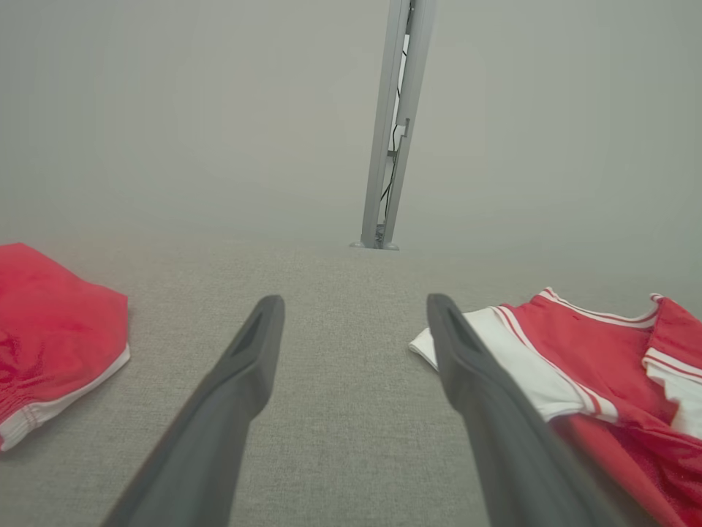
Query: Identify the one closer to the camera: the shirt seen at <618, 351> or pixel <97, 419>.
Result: Pixel <97, 419>
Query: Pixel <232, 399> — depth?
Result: 7cm
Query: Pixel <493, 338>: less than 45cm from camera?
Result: Yes
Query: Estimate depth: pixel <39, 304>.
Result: 24cm
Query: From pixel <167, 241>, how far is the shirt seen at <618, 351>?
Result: 47cm
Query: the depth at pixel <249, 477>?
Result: 19cm
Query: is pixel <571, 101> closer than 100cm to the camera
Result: Yes
